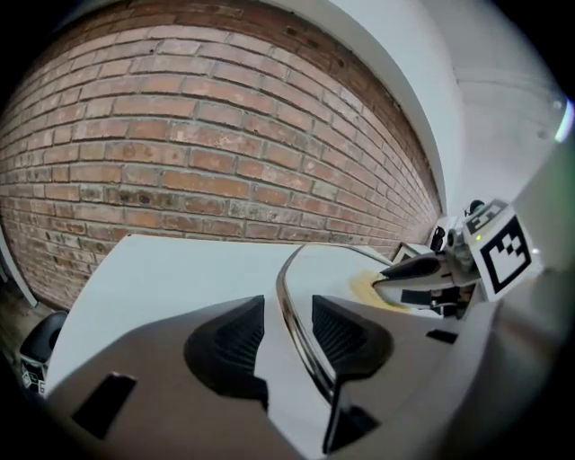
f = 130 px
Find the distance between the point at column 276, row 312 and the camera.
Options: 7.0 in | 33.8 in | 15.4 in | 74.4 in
7.0 in

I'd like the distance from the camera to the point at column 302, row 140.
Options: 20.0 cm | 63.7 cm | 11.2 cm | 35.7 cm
35.7 cm

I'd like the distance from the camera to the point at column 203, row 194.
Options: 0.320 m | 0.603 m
0.320 m

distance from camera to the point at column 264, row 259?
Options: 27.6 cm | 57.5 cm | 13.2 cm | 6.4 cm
27.6 cm

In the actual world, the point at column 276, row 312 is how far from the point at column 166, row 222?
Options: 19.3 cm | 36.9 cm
36.9 cm

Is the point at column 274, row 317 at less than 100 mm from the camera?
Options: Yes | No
No

